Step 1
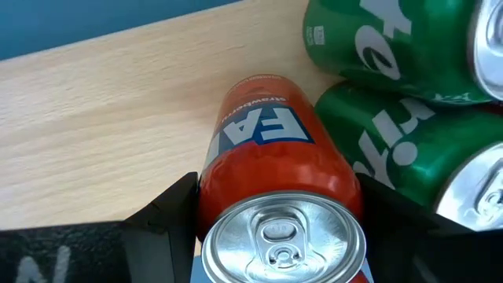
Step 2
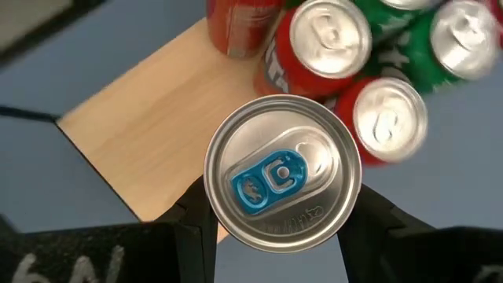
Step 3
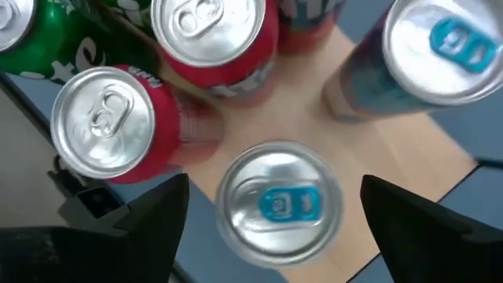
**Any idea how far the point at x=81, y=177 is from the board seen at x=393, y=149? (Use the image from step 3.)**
approx. 32.9 cm

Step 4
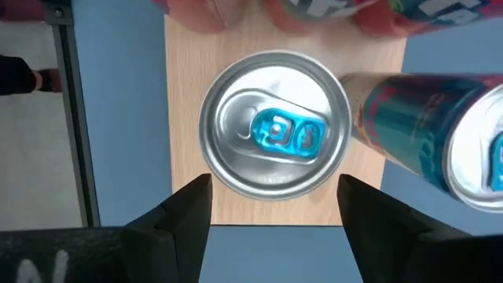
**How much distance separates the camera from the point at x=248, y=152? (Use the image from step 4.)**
approx. 9.2 cm

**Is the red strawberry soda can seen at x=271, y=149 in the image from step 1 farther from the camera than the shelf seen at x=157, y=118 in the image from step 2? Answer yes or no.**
no

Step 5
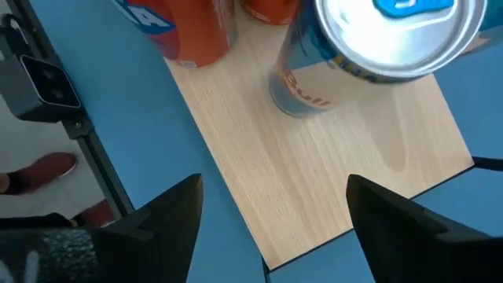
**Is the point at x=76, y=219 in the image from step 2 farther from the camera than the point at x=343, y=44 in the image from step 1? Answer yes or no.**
yes

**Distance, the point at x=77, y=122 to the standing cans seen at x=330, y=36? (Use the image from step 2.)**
approx. 24.5 cm

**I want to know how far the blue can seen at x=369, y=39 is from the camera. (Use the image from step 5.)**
approx. 7.5 cm

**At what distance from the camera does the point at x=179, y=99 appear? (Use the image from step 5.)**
approx. 24.3 cm

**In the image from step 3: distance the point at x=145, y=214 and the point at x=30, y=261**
approx. 3.1 cm

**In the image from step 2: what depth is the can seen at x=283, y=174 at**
approx. 8.7 cm

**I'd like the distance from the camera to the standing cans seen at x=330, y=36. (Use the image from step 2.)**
approx. 16.7 cm

